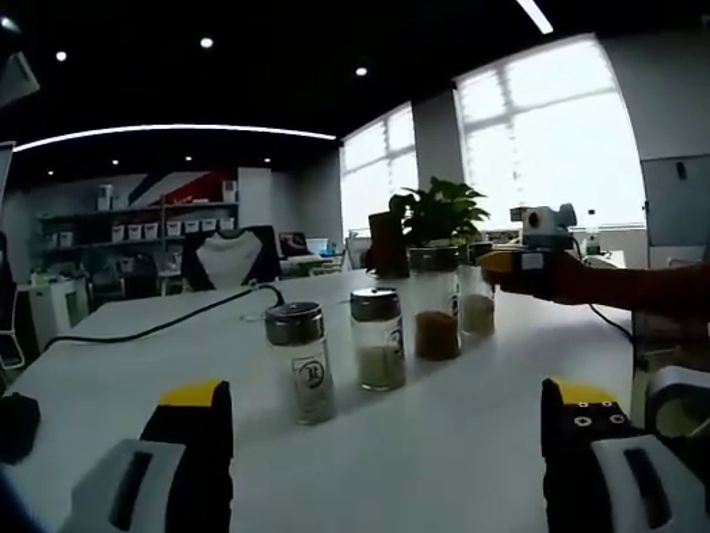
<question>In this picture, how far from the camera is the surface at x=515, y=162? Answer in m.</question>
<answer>That's 2.144 metres.</answer>
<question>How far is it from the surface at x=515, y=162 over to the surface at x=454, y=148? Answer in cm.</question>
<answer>Straight line: 69.8 centimetres.</answer>
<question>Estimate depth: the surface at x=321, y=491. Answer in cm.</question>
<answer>It's about 11.9 centimetres away.</answer>
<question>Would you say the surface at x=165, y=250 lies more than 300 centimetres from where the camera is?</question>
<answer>Yes</answer>
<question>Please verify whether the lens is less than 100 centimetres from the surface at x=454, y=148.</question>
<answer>No</answer>
